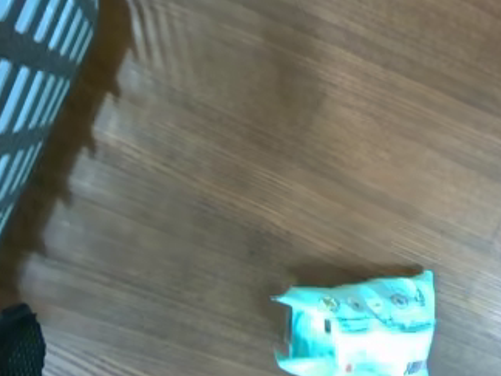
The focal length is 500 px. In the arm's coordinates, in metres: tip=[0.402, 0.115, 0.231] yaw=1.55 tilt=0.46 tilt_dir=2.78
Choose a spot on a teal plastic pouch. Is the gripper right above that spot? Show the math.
Teal plastic pouch: pixel (357, 329)
Spot straight below the gripper: (232, 194)
Offset right in the image ≈ 0.076 m
Offset up in the image ≈ -0.079 m
Image right, in the arm's axes = (cos(yaw), sin(yaw)) = (cos(1.55), sin(1.55)) = (0.021, 1.000)
Image up, in the arm's axes = (-sin(yaw), cos(yaw)) = (-1.000, 0.021)
Move = offset right · image right + offset up · image up = 0.076 · (0.021, 1.000) + (-0.079) · (-1.000, 0.021) = (0.081, 0.074) m
Target = tip + move = (0.402, 0.115) + (0.081, 0.074) = (0.483, 0.189) m
Length of the move = √(0.081² + 0.074²) = 0.110 m
Lined up (within 0.02 m)? 0.110 ≥ 0.02, so no
